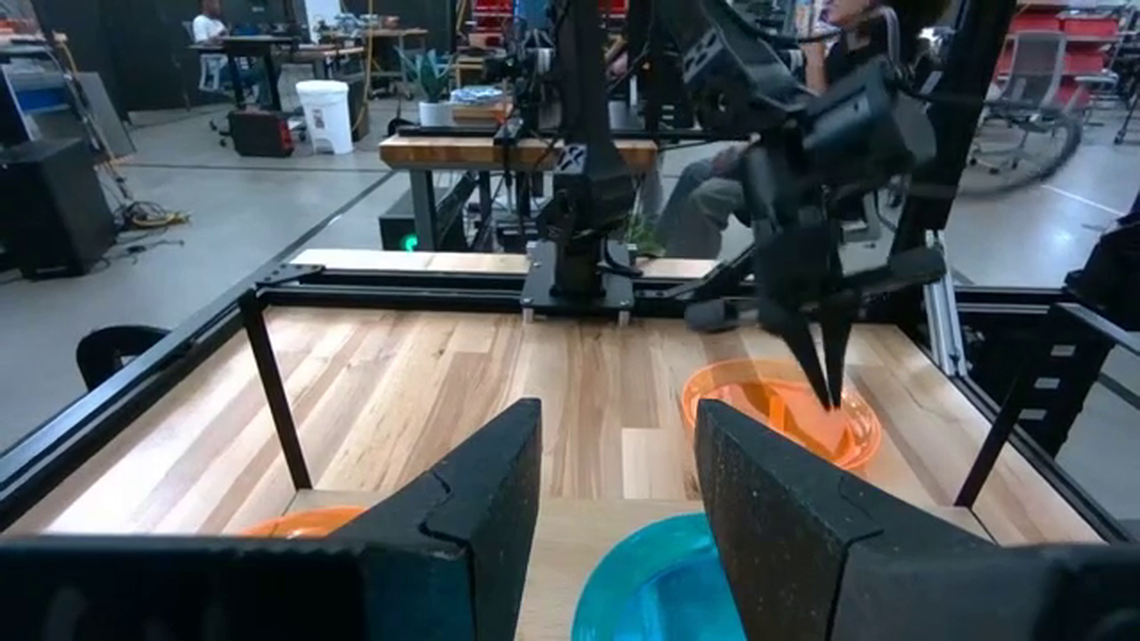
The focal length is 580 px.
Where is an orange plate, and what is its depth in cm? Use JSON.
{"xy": [761, 385], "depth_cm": 54.2}
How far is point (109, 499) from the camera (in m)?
0.403
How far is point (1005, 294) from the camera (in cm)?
68.5
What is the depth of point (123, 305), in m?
2.447
